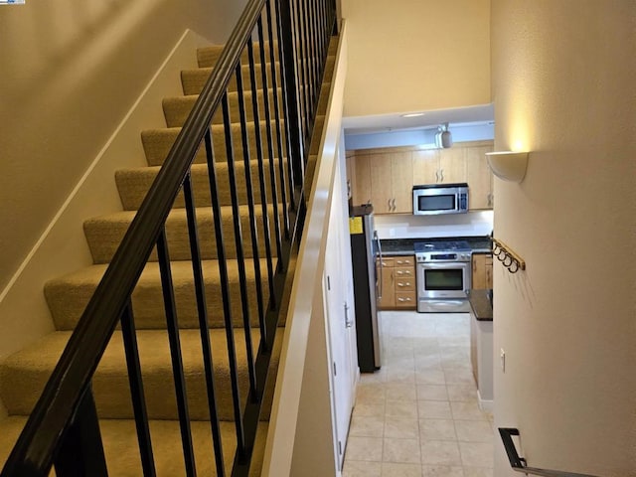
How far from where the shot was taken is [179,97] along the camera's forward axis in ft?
7.93

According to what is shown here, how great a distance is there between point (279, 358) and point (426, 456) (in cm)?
283

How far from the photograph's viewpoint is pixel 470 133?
6305 mm

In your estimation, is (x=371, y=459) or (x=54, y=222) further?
(x=371, y=459)

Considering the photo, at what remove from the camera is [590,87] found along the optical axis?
3.72ft

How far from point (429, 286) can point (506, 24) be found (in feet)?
15.6

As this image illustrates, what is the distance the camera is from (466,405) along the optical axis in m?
4.15

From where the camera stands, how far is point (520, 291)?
78.0 inches

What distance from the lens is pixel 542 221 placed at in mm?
1618

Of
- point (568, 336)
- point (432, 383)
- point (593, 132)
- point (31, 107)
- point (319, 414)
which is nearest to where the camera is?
point (593, 132)

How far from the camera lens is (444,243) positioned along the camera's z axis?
6.70 metres

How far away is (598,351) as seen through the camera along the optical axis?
1.14m

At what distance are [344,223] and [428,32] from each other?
6.59ft

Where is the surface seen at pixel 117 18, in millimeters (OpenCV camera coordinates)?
(-1002, -1101, 2148)

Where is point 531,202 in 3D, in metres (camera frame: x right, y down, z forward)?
(0.87, -0.15, 1.76)

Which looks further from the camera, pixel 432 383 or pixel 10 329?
pixel 432 383

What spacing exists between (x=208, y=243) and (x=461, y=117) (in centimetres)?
284

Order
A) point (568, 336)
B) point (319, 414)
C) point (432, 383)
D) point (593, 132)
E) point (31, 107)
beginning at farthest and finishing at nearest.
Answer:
point (432, 383), point (319, 414), point (31, 107), point (568, 336), point (593, 132)

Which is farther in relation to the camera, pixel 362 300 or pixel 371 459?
pixel 362 300

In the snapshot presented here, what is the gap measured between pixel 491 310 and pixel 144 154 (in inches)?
130

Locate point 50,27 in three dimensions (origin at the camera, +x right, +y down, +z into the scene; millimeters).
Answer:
(-1097, -865, 1759)

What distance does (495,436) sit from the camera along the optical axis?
271cm

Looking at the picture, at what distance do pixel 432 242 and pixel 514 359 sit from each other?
476 cm
